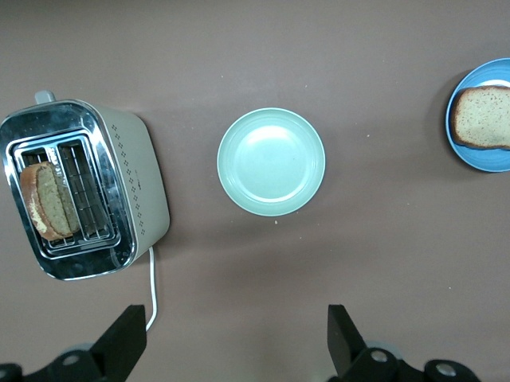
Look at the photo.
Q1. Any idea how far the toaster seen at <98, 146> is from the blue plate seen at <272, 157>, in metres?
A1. 0.296 metres

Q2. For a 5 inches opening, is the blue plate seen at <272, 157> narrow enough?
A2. nope

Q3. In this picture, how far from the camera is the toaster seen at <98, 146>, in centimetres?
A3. 41.2 centimetres

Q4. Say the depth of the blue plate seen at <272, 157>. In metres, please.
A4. 0.583 metres

